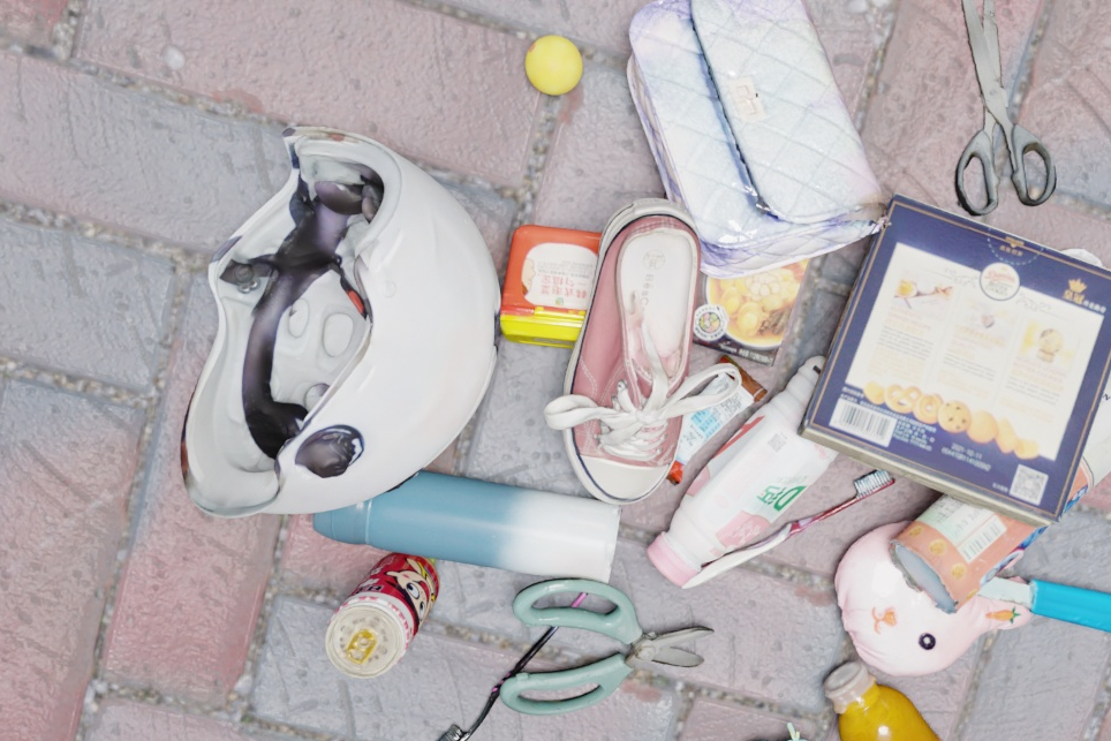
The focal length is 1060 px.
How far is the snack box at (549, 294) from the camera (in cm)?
75.2
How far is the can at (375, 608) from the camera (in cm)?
74.7
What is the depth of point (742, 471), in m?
0.752
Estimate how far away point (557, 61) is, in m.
0.727
